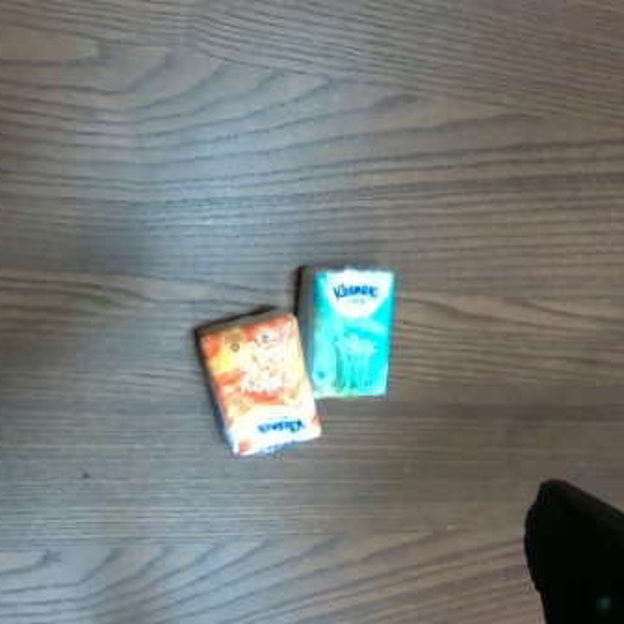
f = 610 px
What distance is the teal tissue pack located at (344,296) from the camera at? 13.2 in
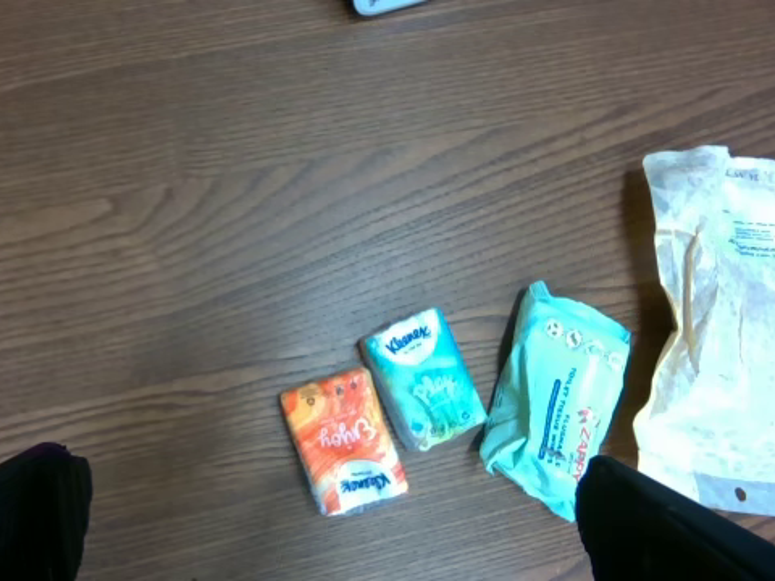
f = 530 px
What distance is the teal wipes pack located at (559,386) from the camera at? 12.3 in
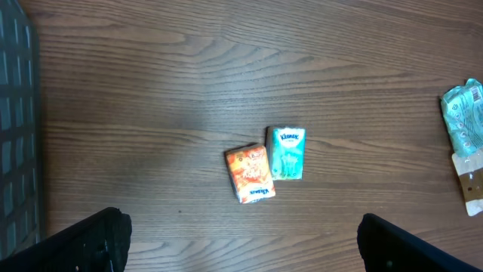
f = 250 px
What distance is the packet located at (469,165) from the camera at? 17.6 in
